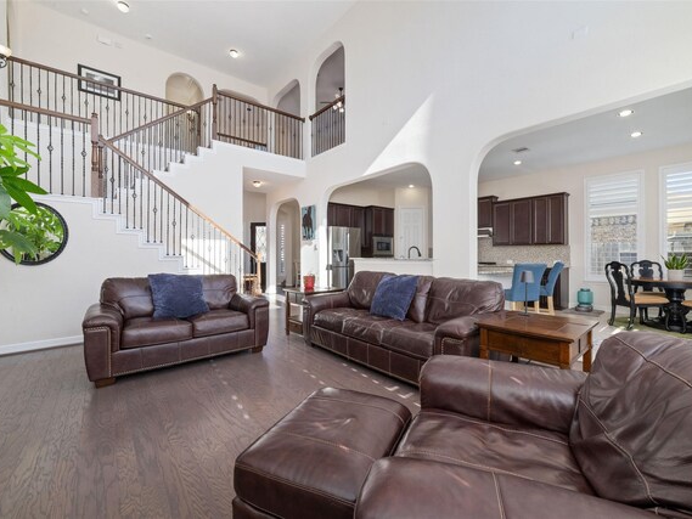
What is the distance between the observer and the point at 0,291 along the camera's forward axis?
3766 mm

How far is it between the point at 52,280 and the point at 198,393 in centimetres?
285

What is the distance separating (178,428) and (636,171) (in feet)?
25.8

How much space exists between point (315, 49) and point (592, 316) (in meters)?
7.68

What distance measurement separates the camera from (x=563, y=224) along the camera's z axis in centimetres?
651

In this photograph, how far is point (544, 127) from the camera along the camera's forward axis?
3517mm

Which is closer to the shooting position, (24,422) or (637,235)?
(24,422)

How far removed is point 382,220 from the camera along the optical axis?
8.37 m

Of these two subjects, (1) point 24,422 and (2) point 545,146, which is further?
(2) point 545,146

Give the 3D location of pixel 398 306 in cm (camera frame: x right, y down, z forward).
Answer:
(55, 50, 335)

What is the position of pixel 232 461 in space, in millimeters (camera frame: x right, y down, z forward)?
(-634, 1139, 1826)

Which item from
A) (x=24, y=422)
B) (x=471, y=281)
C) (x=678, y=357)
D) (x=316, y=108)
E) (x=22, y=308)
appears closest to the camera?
(x=678, y=357)

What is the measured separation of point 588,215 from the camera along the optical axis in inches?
249

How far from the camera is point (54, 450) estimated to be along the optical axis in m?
1.94

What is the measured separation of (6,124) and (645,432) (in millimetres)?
7363

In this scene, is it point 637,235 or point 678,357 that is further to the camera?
point 637,235

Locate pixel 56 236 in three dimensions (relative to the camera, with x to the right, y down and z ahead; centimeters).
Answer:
(-350, -28, 397)

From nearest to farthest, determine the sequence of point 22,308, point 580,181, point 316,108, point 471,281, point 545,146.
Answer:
1. point 471,281
2. point 22,308
3. point 545,146
4. point 580,181
5. point 316,108

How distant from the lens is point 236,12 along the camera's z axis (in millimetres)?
6131

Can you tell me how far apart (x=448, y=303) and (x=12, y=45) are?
27.7ft

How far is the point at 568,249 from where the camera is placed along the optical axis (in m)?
6.68

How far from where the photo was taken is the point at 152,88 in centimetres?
726

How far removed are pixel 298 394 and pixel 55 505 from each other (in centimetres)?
149
